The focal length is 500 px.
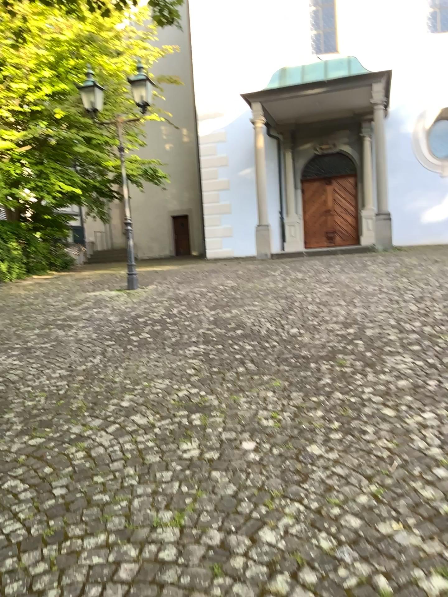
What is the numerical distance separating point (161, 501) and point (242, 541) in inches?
18.0

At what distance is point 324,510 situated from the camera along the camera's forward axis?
75.7 inches

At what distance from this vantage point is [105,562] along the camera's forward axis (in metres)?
1.75

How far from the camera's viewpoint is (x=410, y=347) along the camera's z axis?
375 centimetres

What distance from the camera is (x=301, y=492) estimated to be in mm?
2064

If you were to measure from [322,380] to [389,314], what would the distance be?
1.63 m

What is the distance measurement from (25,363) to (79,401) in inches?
49.5

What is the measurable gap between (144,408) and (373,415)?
4.62 feet

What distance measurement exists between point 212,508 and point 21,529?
0.78 metres

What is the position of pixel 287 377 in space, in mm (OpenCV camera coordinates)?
(444, 596, 3449)

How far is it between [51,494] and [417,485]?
5.24ft

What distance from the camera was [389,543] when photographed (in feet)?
5.60

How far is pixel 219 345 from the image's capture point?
4.43m

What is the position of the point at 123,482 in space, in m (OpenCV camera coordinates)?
(-0.46, 0.88, 2.30)

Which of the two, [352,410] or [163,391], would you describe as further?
[163,391]

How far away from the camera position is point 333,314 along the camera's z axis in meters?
4.90

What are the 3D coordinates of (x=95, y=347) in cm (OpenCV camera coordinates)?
(-125, 54, 487)

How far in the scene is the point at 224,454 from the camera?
246 centimetres

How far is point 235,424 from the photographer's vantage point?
2789mm
